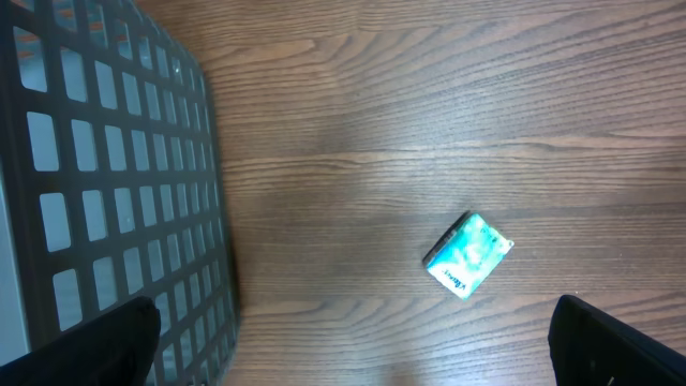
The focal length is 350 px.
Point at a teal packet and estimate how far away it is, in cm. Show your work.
Position in the image: (473, 247)
Endpoints: (441, 283), (490, 226)
Size in pixels = √((490 - 441)² + (283 - 226)²) = 75 px
Physical size ≈ 7.3 cm
Distance = focal length · physical size / size in pixels = 350 · 7.3 / 75 = 34.1 cm
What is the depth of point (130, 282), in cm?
18.8
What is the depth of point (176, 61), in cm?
28.4
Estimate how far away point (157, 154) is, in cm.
23.4
